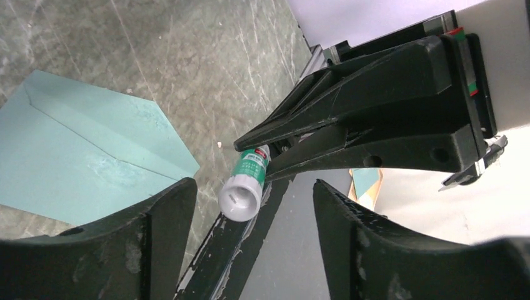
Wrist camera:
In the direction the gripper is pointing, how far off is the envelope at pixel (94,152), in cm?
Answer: 10.9 cm
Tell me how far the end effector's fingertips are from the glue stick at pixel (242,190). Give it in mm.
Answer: 26 mm
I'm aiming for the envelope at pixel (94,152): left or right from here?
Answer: Left
